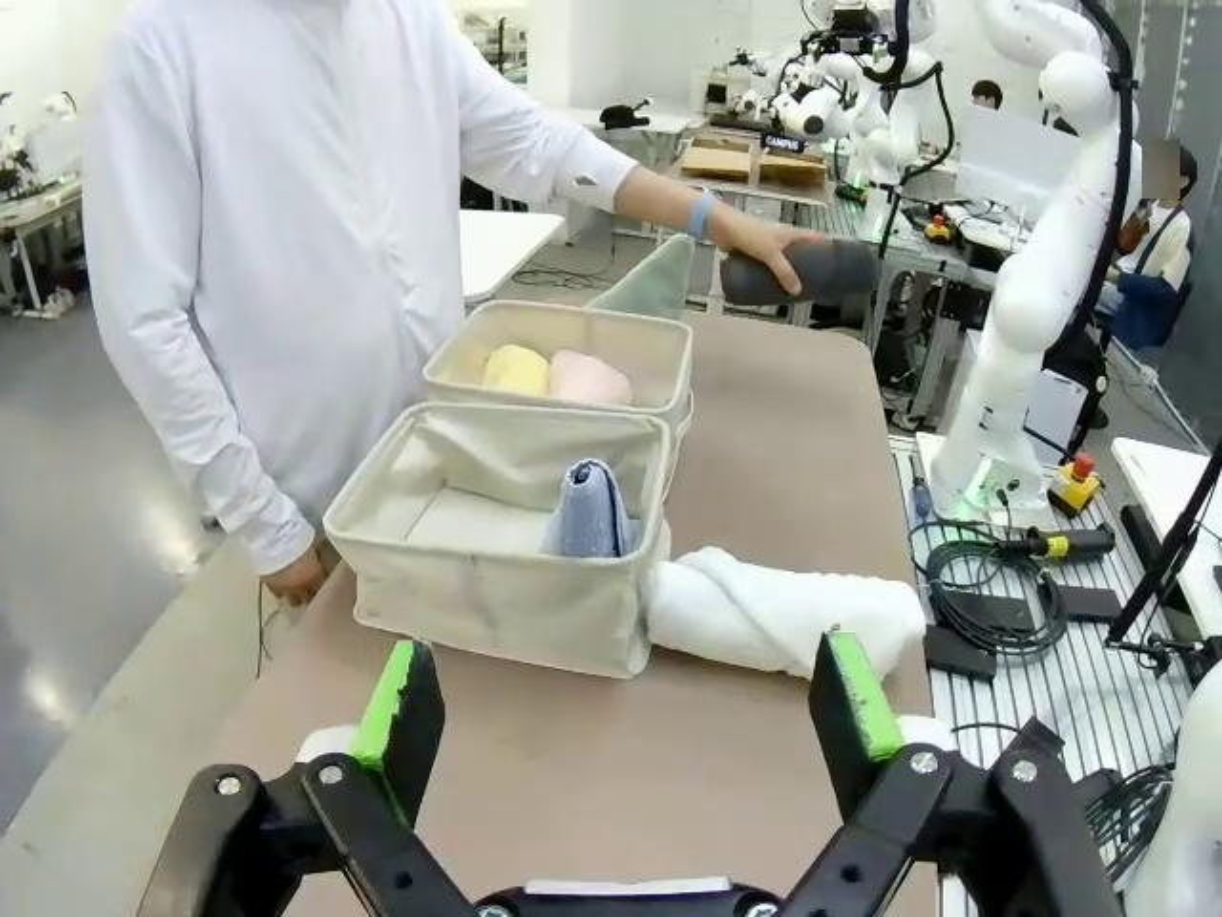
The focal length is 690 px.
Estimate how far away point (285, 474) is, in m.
0.763
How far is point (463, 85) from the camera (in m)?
0.784
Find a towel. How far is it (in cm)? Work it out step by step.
Position in the image: (722, 610)
Edge pixels: (777, 669), (794, 573)
Apparent size = sqrt((794 - 777)^2 + (669 - 573)^2) = 97 px
True size ≈ 8.5 cm
Depth = focal length * true size / apparent size = 690 * 8.5 / 97 = 60.5 cm
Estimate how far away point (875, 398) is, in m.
0.997
